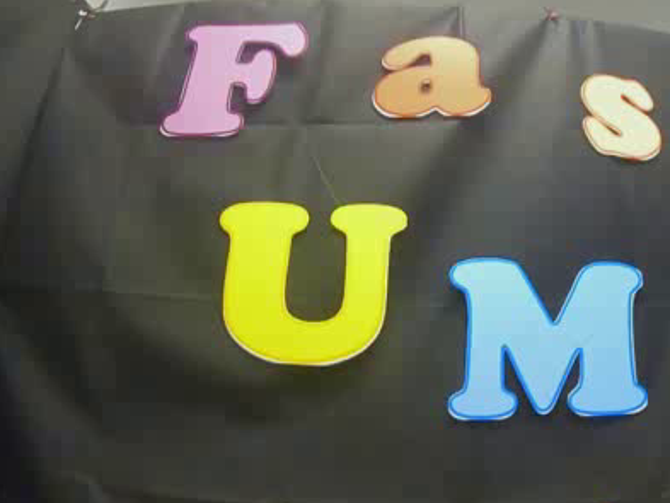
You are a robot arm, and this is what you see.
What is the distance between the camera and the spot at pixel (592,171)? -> 0.924 m
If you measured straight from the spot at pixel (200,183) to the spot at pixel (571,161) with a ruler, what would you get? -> 0.663 m
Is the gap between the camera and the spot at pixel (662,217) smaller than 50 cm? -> no
